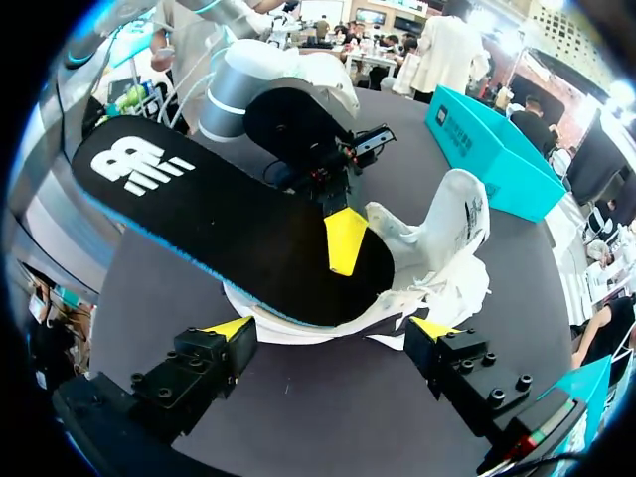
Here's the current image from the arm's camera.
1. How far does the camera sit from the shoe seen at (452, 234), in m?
0.141 meters or so.
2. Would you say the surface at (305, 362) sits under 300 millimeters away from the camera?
Yes
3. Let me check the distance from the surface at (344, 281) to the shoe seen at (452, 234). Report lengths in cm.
Straight line: 9.0 centimeters.
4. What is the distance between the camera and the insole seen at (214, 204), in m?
Estimated at 0.079 meters.
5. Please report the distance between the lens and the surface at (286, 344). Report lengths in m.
Close to 0.199 meters.
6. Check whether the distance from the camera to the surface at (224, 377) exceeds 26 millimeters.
Yes
